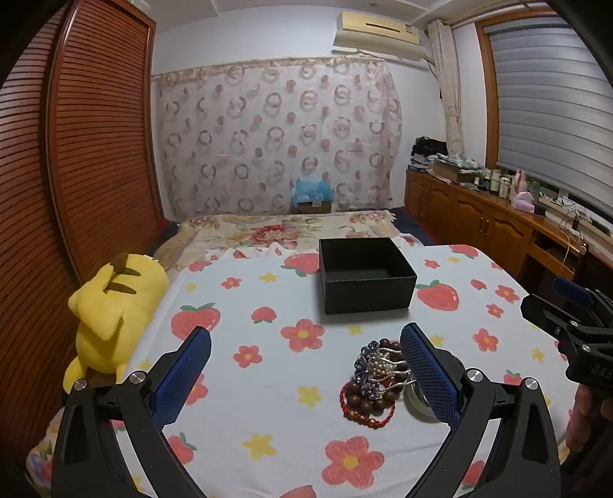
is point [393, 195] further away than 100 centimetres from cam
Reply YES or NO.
YES
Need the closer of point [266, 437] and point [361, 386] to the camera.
point [266, 437]
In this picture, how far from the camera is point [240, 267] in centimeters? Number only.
42.5
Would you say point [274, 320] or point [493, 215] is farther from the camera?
point [493, 215]
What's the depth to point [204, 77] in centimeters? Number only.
147.6
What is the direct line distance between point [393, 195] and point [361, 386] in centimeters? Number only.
233.7
